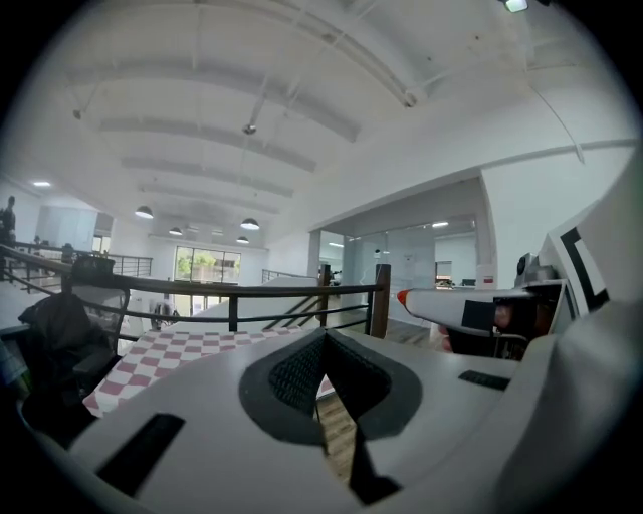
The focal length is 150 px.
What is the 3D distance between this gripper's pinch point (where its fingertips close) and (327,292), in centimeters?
122.7

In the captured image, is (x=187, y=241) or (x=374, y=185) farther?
(x=187, y=241)

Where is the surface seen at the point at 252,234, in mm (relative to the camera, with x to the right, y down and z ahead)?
(-2972, -889, 5978)

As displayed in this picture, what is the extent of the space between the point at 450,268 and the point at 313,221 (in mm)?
5779

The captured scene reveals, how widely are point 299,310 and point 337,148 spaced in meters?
3.324

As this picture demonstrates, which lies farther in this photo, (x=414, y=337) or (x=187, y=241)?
(x=187, y=241)

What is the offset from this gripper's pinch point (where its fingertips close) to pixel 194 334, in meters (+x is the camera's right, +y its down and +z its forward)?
(-0.746, 0.401, 0.541)

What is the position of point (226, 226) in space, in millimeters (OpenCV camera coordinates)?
(-3929, -1185, 5474)

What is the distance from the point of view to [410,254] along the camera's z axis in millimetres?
3412

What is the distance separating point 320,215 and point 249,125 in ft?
7.013

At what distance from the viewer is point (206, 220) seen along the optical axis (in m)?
5.007

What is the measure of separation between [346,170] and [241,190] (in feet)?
10.920

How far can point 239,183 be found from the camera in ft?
12.226

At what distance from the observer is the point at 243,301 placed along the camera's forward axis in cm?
205.3

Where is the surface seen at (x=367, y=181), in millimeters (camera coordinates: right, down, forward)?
(696, -1192, 2232)

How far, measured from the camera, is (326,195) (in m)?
3.170

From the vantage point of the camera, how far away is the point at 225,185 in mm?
3791

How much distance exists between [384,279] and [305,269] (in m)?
2.466

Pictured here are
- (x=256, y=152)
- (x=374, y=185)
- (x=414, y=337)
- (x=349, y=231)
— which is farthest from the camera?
(x=349, y=231)

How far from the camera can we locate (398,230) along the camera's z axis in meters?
3.748

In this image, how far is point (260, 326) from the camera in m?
2.160

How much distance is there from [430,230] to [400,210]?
3.368ft

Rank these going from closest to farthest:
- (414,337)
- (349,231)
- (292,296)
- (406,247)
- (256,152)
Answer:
1. (292,296)
2. (414,337)
3. (256,152)
4. (406,247)
5. (349,231)

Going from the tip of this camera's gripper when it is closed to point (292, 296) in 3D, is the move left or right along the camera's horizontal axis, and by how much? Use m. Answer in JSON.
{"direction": "left", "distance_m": 0.246}

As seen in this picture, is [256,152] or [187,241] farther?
[187,241]

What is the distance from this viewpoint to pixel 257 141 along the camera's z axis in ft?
8.430

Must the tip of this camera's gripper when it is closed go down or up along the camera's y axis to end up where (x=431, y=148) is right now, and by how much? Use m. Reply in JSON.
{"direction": "up", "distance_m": 1.391}
